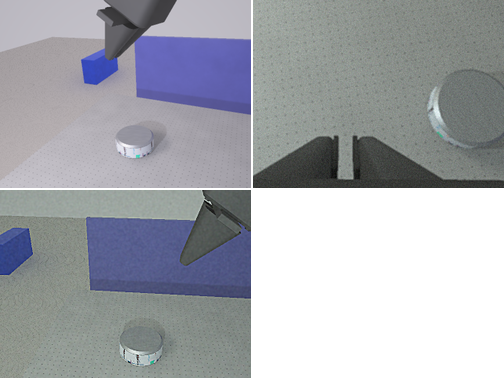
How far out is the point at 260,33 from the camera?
0.39 metres

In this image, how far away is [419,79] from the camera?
1.279 feet

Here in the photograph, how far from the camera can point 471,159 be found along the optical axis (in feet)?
1.22

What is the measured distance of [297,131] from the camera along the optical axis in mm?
363

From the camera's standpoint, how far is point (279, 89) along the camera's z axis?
0.37m

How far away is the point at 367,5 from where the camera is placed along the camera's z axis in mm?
410

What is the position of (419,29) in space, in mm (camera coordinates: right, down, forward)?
(52, -84, 407)

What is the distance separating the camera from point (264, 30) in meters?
0.39

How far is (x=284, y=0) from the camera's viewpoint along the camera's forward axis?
0.40 metres

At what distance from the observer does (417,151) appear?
0.37 metres

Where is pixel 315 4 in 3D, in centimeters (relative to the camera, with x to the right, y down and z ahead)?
(-8.4, -11.9, 40.4)
